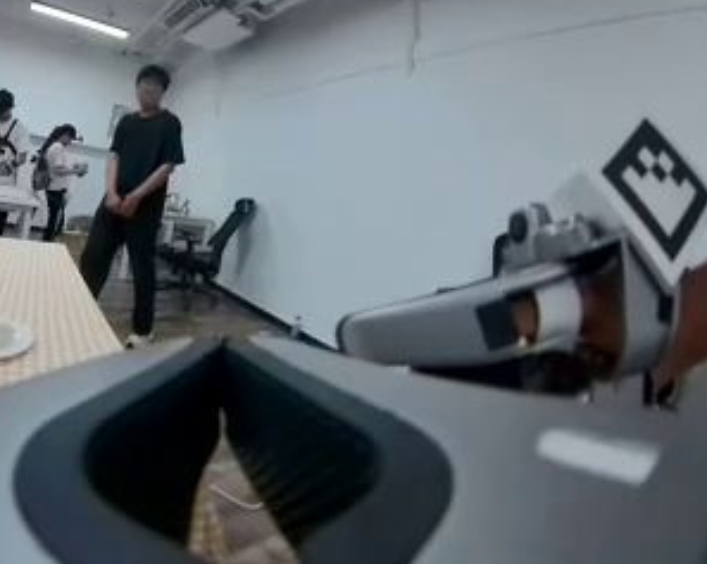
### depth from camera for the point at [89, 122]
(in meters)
About 3.698 meters.

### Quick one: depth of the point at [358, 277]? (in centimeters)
About 263.4 centimeters.

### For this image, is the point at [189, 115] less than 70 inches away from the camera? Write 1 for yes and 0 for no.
0

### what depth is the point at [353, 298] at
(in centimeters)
About 266.8 centimeters.

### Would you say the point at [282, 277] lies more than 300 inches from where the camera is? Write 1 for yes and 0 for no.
0

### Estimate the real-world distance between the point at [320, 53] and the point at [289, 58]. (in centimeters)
About 41.6 centimeters.

